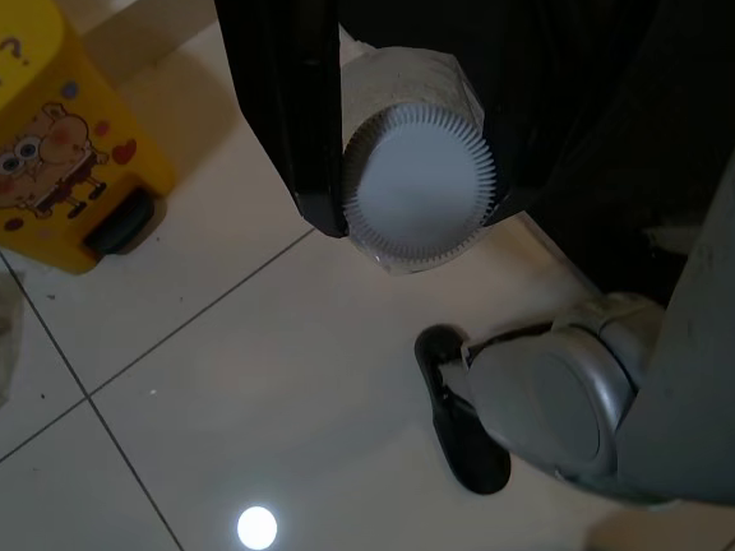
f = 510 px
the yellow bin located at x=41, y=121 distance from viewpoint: 16.0 inches
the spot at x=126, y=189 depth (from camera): 22.2 inches
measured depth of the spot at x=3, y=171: 16.0 inches
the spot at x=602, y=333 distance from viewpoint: 9.4 inches
